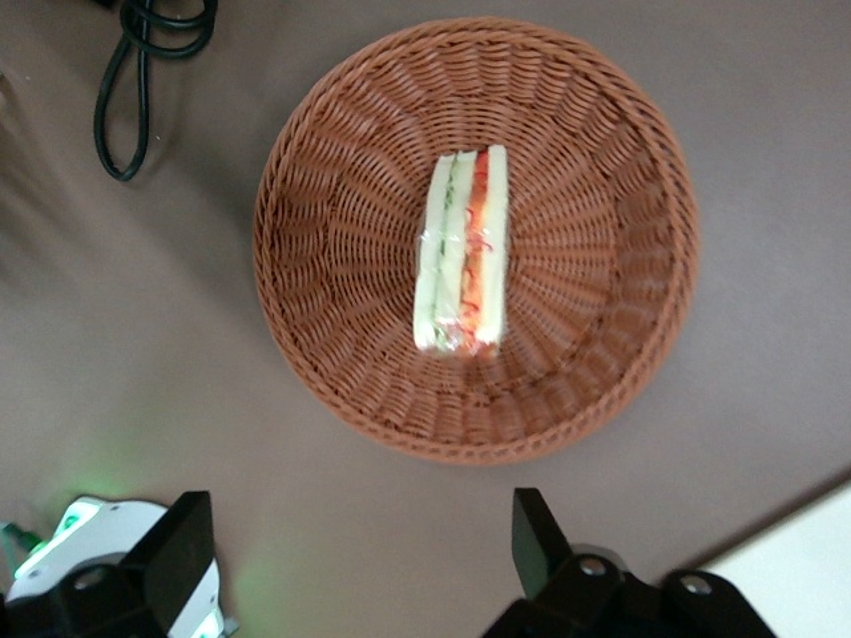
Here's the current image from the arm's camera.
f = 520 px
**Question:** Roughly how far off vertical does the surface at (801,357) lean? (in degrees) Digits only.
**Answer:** 90

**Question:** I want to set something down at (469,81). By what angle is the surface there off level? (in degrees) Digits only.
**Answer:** 58

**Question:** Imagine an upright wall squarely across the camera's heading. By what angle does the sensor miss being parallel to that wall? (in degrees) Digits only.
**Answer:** 75

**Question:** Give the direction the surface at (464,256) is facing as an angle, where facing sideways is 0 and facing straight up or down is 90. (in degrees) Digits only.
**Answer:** 48

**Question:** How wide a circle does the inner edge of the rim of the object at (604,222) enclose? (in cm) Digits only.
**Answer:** 27.2

